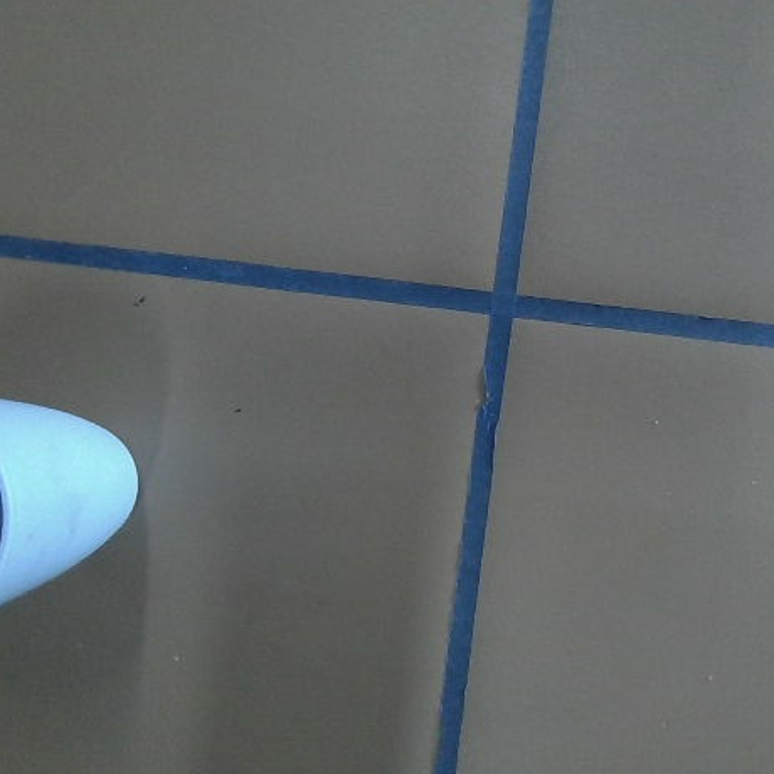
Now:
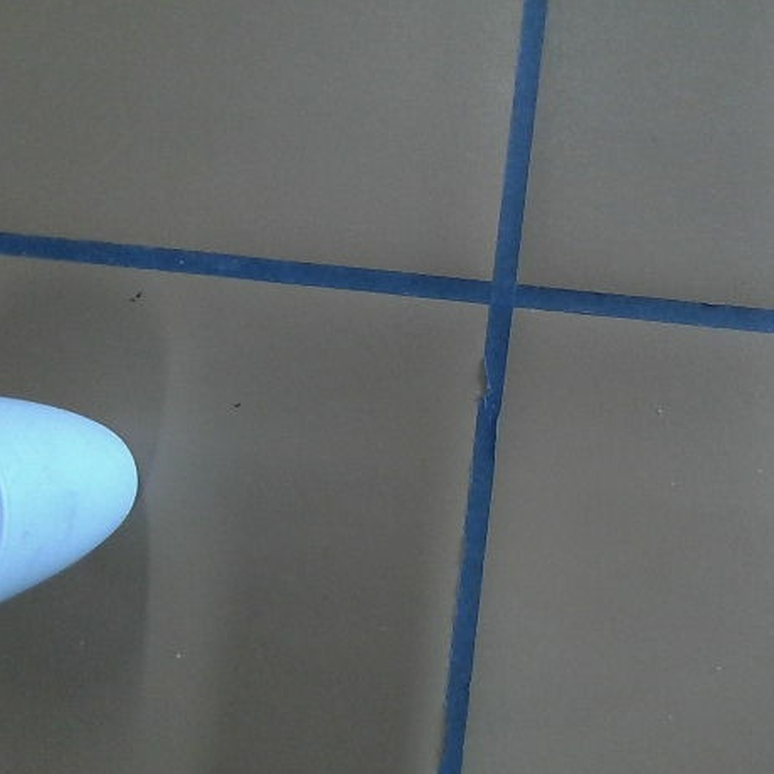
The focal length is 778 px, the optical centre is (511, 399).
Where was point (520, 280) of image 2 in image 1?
[520, 291]
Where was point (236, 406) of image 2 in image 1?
[237, 411]
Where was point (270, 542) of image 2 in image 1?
[268, 547]
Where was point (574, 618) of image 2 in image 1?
[569, 625]
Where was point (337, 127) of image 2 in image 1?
[341, 136]
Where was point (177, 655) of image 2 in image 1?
[174, 657]
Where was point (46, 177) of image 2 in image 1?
[51, 181]
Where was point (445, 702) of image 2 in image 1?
[440, 707]
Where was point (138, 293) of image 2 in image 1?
[141, 298]
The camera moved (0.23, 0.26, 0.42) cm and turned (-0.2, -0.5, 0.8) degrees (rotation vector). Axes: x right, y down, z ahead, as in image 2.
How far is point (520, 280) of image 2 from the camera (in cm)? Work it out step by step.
Match in image 1: (520, 291)
Lens distortion: small
Corrected for the turn = (520, 291) rotated by (0.2, 0.5, -0.8) degrees = (525, 288)
Disparity in y = 288 - 280 = 8 px, too small to triangulate
Depth by eye: about 33.8 cm
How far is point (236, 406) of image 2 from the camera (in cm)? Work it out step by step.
Match in image 1: (237, 411)
Lens distortion: small
Corrected for the turn = (237, 411) rotated by (0.2, 0.5, -0.8) degrees = (245, 412)
Disparity in x = 245 - 236 = 9 px, too small to triangulate
Depth by eye: about 34.1 cm
